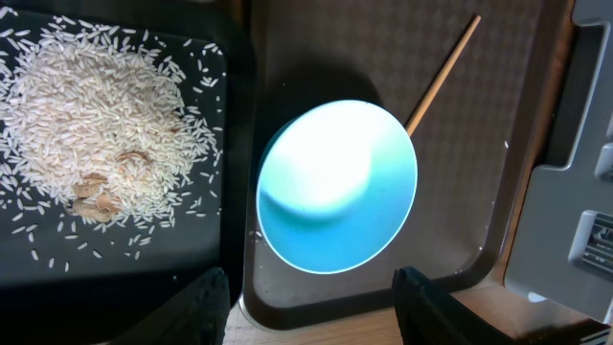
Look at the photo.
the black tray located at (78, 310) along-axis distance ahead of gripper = 2.6 inches
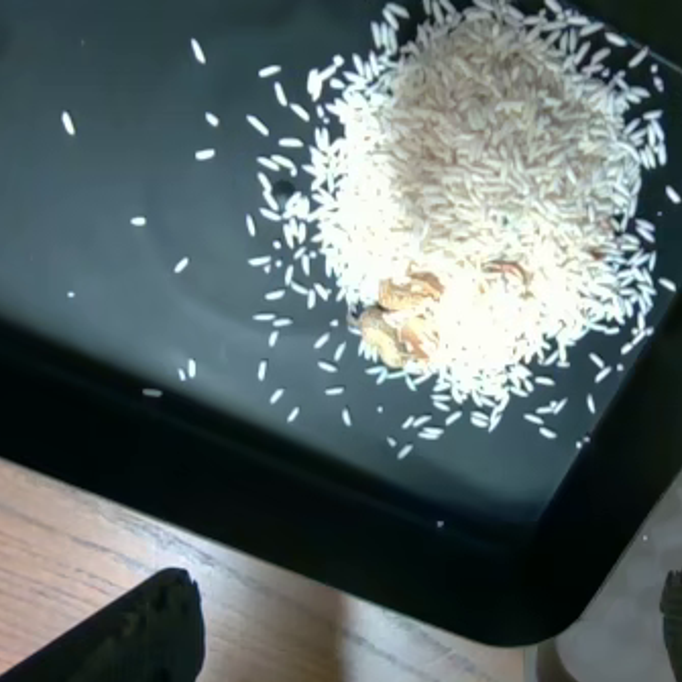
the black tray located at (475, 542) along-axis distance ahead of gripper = 4.6 inches
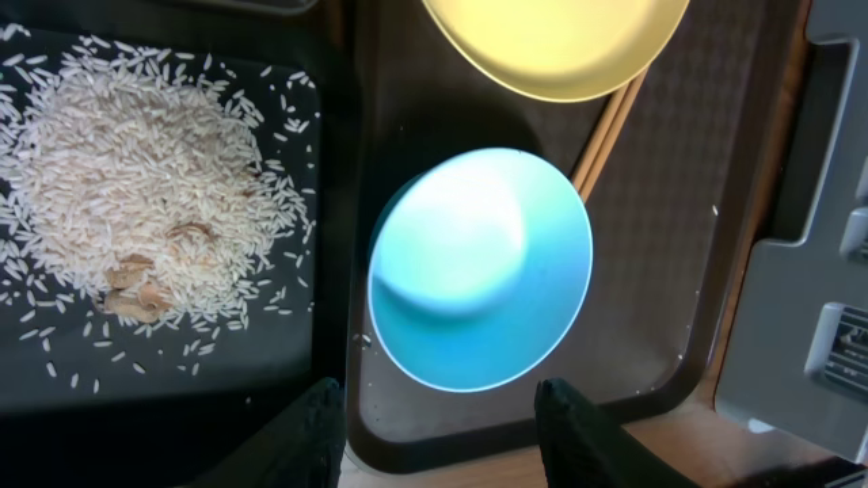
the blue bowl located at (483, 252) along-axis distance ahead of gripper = 6.1 inches
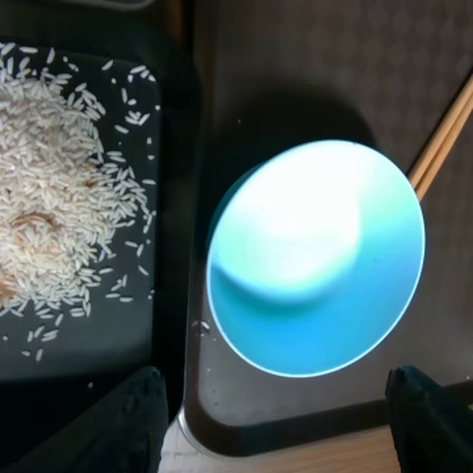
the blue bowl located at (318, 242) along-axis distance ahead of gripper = 6.1 inches
